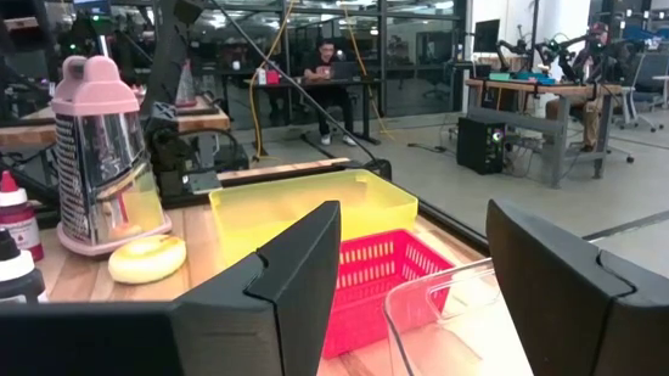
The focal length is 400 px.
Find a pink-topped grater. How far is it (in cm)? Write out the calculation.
Location: (102, 157)
Endpoints: (58, 162), (144, 141)
Span in pixels = sqrt((144 - 58)^2 + (162 - 141)^2) = 89 px
Real span ≈ 11.2 cm
Distance from the camera = focal length * real span / span in pixels = 400 * 11.2 / 89 = 50.3 cm
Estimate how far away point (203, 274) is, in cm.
47.6
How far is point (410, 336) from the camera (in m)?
0.363
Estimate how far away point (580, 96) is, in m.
2.966
